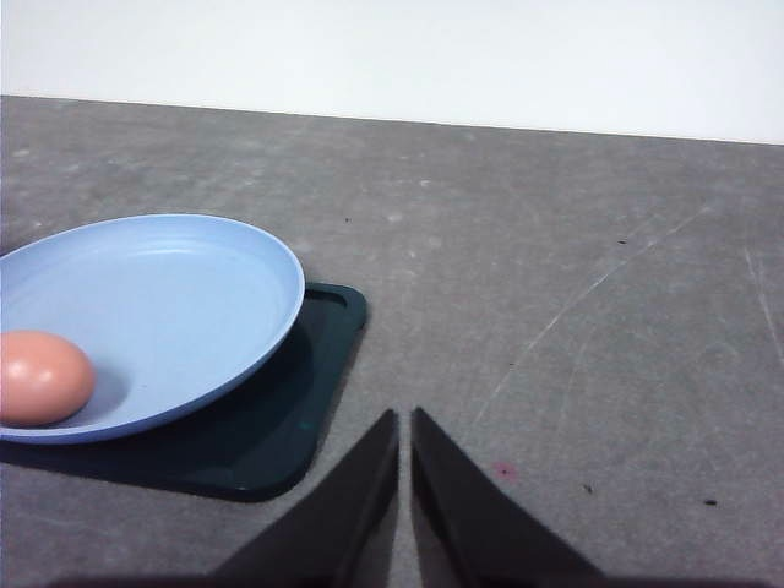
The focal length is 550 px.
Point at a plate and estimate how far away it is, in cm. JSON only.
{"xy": [178, 303], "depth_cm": 34.7}
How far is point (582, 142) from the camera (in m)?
0.666
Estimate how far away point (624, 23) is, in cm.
62.2
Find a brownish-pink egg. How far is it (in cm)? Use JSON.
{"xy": [47, 374], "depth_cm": 25.2}
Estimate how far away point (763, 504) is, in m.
0.248
